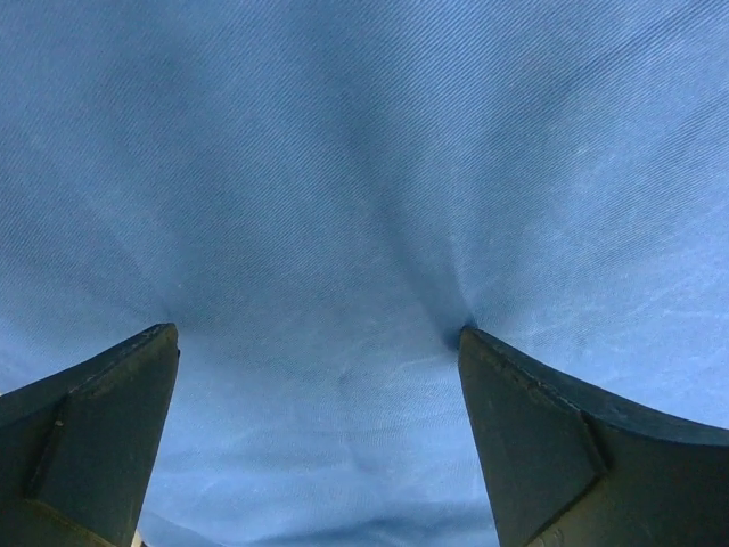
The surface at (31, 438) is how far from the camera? 7.1 centimetres.
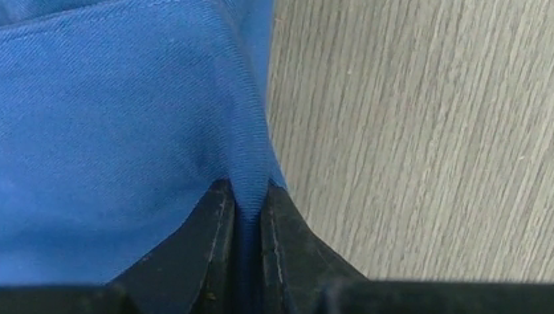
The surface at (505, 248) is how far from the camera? 24.1 centimetres.
